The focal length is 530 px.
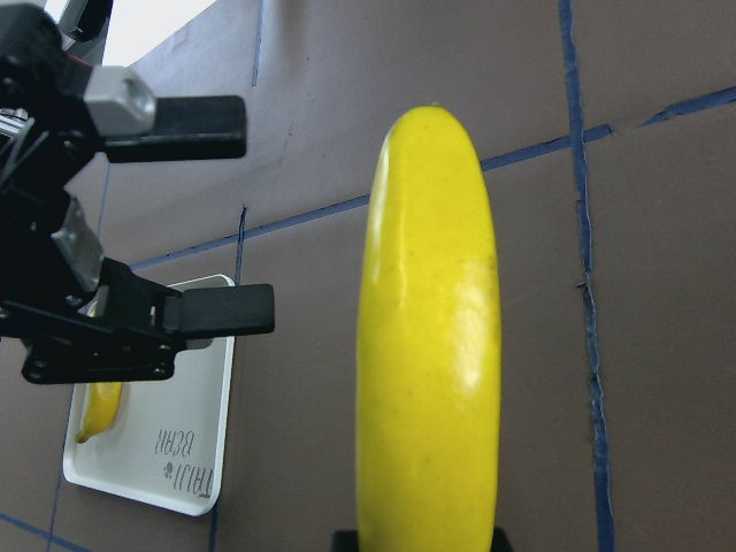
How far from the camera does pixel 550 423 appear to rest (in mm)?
363

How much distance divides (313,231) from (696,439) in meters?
0.380

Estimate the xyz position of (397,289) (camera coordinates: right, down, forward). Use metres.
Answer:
(0.006, 0.003, 0.119)

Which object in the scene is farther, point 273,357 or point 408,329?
point 273,357

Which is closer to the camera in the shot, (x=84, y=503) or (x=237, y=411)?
(x=237, y=411)

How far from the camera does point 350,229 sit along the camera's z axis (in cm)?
52.4

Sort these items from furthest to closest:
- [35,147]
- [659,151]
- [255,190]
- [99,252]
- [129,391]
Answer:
[129,391]
[255,190]
[659,151]
[99,252]
[35,147]

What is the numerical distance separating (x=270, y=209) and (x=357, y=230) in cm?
14.2

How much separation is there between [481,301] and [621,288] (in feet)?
0.890

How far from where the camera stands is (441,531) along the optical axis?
0.370 feet

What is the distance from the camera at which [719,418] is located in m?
0.304

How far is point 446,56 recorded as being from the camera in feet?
1.613

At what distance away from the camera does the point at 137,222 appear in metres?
0.823

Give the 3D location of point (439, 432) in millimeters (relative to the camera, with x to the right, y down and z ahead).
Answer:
(15, 34, 114)

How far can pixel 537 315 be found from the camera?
0.385 metres

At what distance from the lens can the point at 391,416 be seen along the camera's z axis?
116 mm

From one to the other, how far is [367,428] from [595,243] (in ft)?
0.983

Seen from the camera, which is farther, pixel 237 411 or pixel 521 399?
pixel 237 411

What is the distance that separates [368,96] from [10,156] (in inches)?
15.44

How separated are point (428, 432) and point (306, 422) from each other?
41.5 centimetres

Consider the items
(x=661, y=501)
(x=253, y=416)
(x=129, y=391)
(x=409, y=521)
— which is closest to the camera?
(x=409, y=521)

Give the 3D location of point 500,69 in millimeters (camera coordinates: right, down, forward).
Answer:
(111, -173, 450)

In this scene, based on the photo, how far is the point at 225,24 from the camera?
0.774 metres
